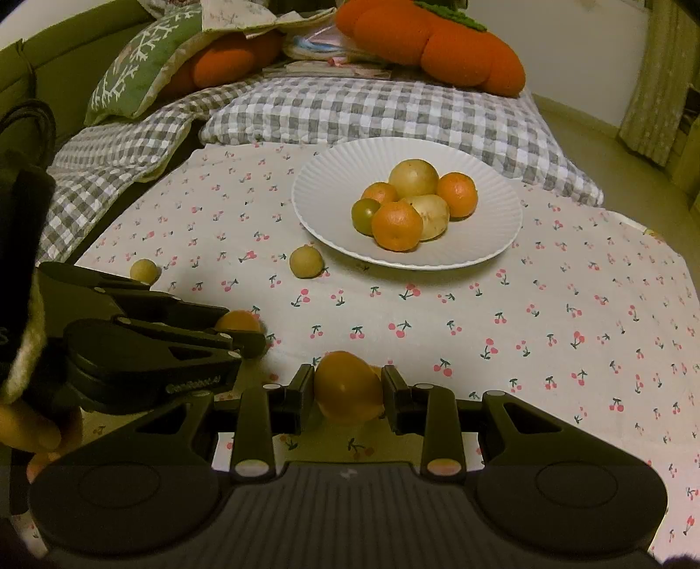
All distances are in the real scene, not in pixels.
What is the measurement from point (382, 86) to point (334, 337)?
0.406 m

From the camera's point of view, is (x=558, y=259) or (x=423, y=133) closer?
(x=558, y=259)

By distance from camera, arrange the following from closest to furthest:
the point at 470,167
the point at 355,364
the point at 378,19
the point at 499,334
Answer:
the point at 355,364, the point at 499,334, the point at 470,167, the point at 378,19

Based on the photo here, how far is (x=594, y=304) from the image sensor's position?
9.65 inches

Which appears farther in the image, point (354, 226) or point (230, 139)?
point (230, 139)

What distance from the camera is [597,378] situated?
0.200 metres

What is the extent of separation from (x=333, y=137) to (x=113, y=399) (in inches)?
16.68

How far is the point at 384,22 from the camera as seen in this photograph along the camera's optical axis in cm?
37.7

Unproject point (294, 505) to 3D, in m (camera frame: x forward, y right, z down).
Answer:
(0.046, -0.009, 0.035)

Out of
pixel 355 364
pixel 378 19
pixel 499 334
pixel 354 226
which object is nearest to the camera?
pixel 355 364

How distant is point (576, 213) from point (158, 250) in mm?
498

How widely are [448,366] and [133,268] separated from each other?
0.296 meters

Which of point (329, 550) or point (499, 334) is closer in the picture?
point (329, 550)

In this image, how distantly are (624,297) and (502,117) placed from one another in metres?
0.285

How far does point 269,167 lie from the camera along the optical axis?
39.7cm

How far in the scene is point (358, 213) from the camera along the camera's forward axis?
26.6 cm

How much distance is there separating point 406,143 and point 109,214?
41.6 centimetres

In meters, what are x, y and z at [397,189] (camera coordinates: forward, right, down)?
(0.290, 0.047, -0.101)

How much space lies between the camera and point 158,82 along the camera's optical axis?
1.393 feet

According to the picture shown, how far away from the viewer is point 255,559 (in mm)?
34

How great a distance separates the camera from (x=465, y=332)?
23.8 cm

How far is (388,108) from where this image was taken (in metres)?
0.390

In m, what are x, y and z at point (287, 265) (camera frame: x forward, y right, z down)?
(0.288, -0.054, -0.028)
